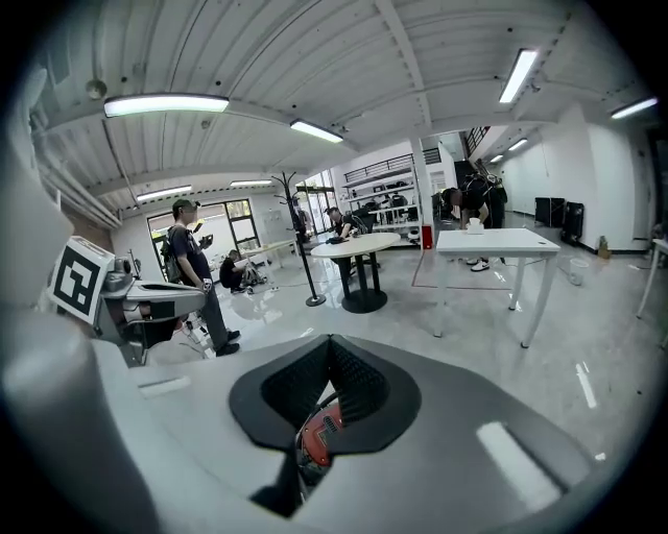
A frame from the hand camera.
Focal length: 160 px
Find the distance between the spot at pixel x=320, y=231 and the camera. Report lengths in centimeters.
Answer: Approximately 573.7 cm
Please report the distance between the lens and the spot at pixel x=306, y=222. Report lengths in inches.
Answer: Approximately 212.3 in
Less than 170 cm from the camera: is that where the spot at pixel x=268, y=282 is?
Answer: No
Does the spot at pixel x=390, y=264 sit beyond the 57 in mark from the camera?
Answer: Yes
